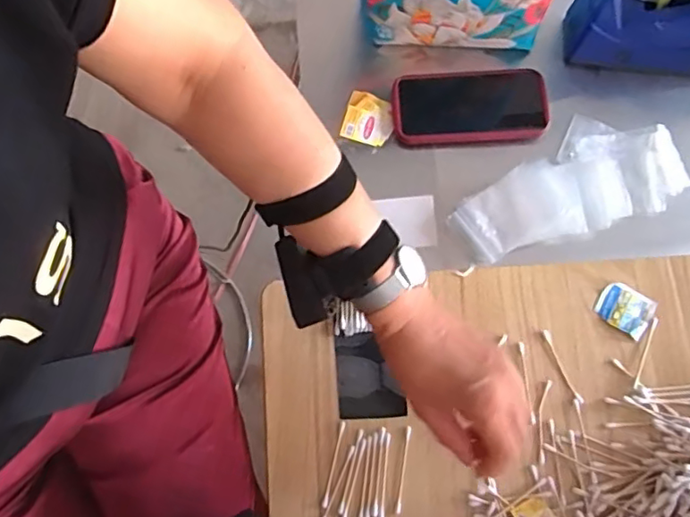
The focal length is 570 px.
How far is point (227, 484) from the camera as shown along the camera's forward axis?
18.25 inches

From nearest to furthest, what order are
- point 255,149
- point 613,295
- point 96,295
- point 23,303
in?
point 23,303 → point 255,149 → point 96,295 → point 613,295

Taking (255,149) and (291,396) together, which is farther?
(291,396)

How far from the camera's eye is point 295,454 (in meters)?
0.50

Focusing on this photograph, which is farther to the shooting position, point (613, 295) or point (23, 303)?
point (613, 295)

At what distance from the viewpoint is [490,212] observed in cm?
61.0

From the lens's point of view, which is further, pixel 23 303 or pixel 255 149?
pixel 255 149

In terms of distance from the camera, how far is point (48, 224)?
273 millimetres

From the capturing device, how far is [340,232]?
0.39 metres

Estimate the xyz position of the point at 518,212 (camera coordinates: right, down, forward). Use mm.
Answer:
(183, -48, 607)

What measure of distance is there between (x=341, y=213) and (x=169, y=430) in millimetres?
226

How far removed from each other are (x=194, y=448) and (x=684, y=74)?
67.2 cm

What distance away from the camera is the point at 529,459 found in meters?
0.50

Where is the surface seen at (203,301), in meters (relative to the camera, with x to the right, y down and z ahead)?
(-0.127, 0.039, 0.511)

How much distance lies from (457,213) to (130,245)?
1.092 feet

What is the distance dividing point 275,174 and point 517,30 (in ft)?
1.34

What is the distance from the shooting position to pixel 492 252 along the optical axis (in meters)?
0.60

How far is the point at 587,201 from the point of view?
2.017 feet

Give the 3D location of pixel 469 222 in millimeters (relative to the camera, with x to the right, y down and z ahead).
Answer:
(132, -38, 608)

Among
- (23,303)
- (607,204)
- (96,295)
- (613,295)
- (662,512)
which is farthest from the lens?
(607,204)

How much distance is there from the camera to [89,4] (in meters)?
0.26

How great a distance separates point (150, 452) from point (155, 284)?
137 mm

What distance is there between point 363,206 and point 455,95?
428mm
